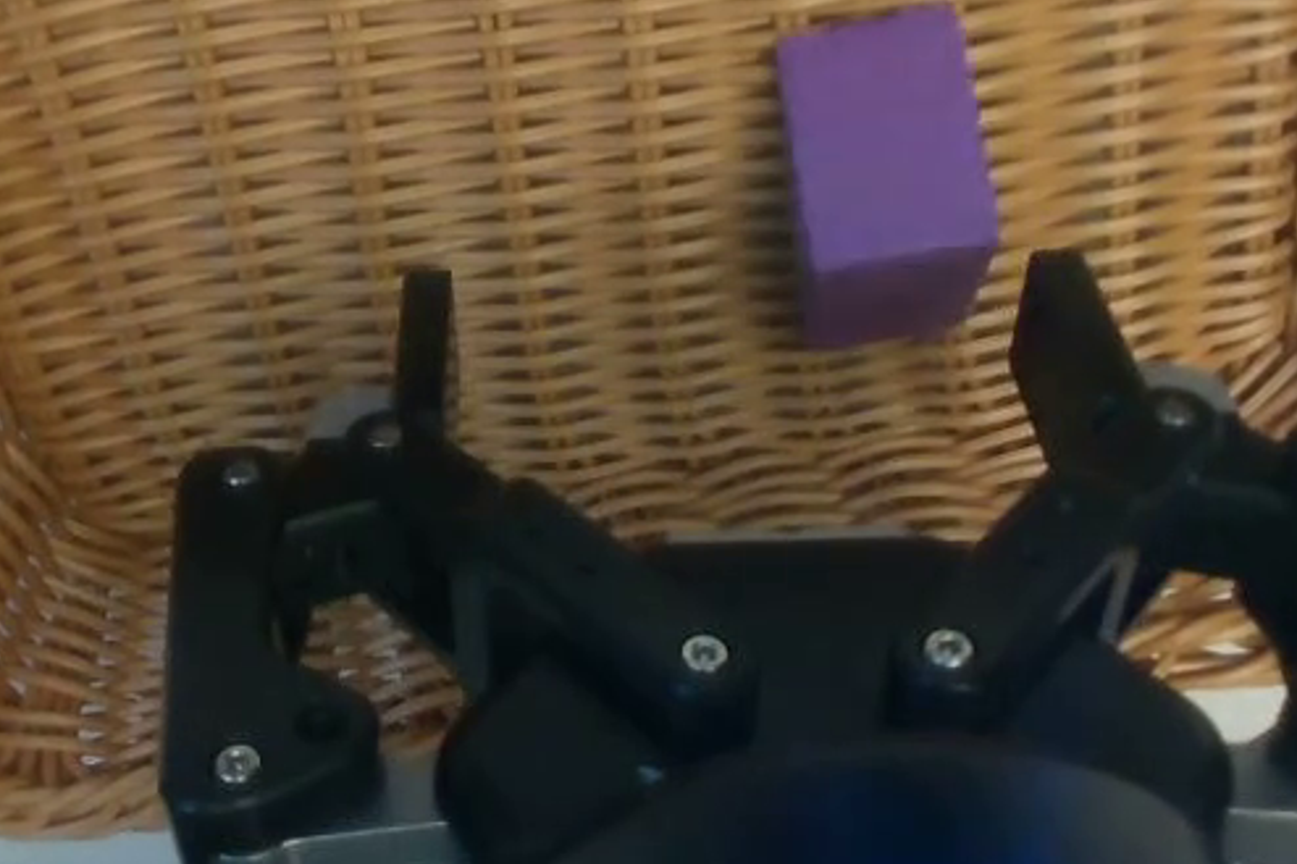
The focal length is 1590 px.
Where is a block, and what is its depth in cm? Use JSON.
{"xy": [893, 190], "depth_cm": 25.6}
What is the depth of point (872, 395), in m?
0.300
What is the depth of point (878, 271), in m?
0.258
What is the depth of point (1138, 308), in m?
0.289
